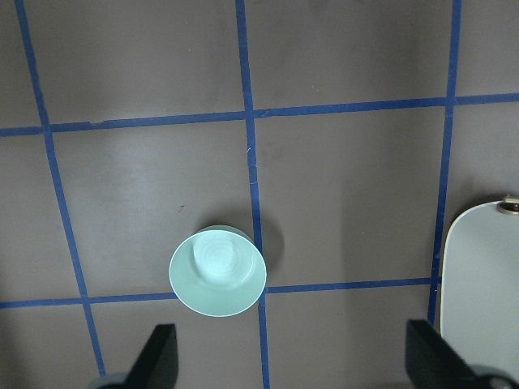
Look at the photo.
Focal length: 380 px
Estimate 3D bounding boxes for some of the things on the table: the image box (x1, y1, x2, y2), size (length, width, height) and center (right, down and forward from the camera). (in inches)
1. light green bowl: [169, 225, 266, 317]; [4.4, 4.4, 1.6]; [-2.0, 3.8, 19.1] in

